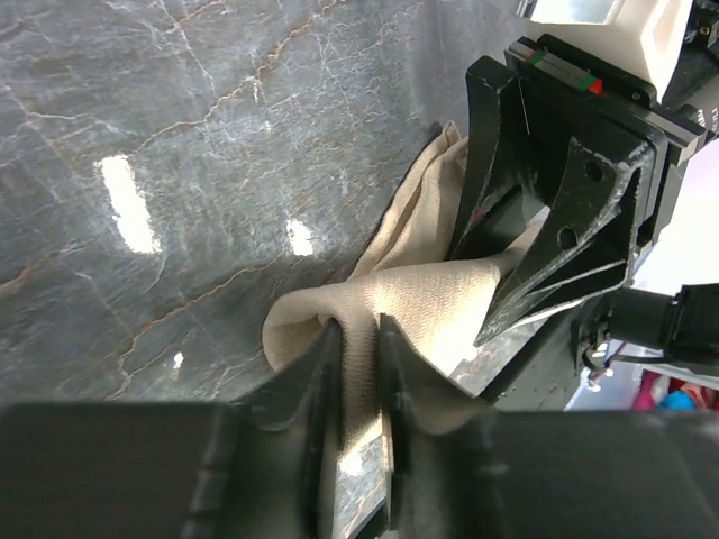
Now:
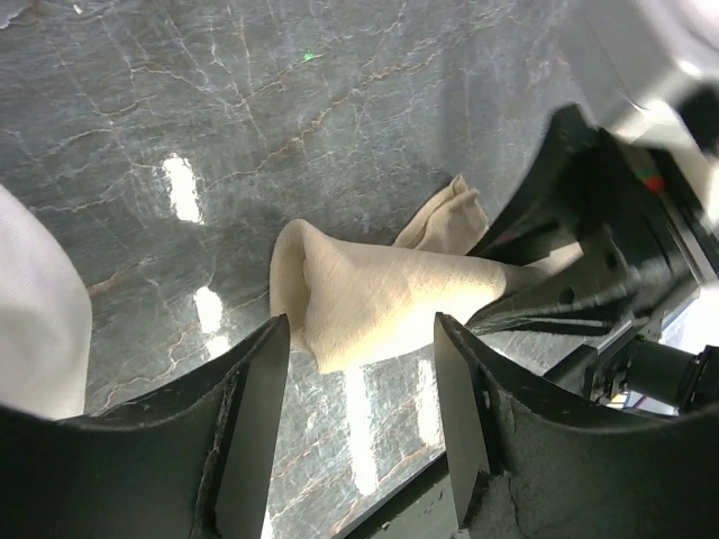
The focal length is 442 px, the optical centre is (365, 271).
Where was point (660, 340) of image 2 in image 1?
[633, 286]
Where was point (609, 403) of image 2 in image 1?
[593, 353]
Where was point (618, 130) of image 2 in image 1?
moved
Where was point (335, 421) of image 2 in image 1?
hidden
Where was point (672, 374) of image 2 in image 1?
[653, 317]
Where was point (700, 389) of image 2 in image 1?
[680, 327]
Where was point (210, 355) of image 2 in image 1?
[175, 361]
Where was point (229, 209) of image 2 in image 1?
[176, 171]
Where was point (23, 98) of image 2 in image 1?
out of view
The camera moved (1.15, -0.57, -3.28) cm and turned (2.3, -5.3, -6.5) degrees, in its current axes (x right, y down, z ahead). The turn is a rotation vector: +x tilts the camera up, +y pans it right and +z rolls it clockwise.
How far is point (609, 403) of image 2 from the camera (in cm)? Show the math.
In image 1: (593, 353)
Lens distortion: small
With the camera's turn undone = (593, 353) rotated by (-2.3, 5.3, 6.5) degrees = (637, 406)
Disparity in x = 637 - 609 = 28 px
Pixels from centre = 637 - 365 = 272 px
Depth = (focal length * move right - pixels from centre * move ahead) / disparity = (442 * 1.15 - 272 * (-3.28)) / 28 = (508.3 - (-892.16)) / 28 = 1400.46 / 28 = 50.0 cm
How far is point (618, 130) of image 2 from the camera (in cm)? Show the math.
In image 1: it moved, so can't triangulate
Estimated depth ≈ 11.1 cm
